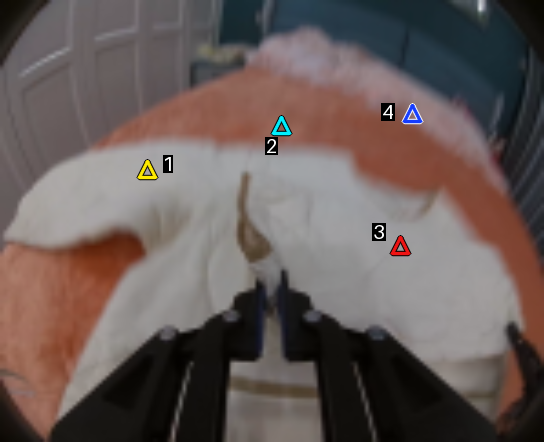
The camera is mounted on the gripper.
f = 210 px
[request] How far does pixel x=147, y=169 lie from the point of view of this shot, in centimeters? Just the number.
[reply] 19.9
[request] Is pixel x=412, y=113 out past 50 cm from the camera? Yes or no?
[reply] Yes
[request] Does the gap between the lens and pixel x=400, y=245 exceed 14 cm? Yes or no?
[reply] Yes
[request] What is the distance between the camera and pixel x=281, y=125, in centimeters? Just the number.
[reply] 40.8
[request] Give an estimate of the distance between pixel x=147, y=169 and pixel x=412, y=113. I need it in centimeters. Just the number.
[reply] 108.5
